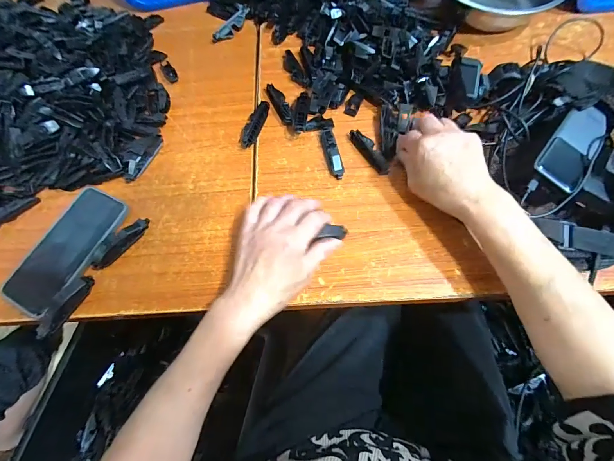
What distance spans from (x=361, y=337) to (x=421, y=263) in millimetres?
136

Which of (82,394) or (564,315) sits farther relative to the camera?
(82,394)

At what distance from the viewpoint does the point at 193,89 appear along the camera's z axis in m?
0.517

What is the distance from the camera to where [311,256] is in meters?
0.340

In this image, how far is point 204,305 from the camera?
0.360 meters

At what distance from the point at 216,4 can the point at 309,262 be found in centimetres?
53.1

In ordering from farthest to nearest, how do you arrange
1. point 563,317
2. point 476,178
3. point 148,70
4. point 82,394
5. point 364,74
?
point 82,394
point 148,70
point 364,74
point 476,178
point 563,317

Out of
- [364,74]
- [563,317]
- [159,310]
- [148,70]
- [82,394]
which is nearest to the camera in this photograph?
[563,317]

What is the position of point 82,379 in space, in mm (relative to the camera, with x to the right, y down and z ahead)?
(-483, 321, 670)

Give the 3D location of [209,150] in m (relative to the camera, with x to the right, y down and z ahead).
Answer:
(-0.142, -0.117, 0.452)

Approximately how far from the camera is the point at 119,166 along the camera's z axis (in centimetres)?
43.5

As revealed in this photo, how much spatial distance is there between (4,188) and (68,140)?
0.351 feet

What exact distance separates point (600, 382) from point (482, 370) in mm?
175

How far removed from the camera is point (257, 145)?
1.474 ft

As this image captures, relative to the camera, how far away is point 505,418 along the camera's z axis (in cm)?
39.3

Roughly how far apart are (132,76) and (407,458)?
0.637 m

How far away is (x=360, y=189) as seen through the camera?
1.350 feet

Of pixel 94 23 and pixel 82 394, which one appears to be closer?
pixel 94 23

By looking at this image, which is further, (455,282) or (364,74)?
(364,74)

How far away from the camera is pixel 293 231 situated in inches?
12.92

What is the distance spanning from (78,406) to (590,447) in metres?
0.857

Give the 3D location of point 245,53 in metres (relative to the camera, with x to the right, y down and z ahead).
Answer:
(-0.106, -0.306, 0.536)

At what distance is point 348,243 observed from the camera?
1.241 ft
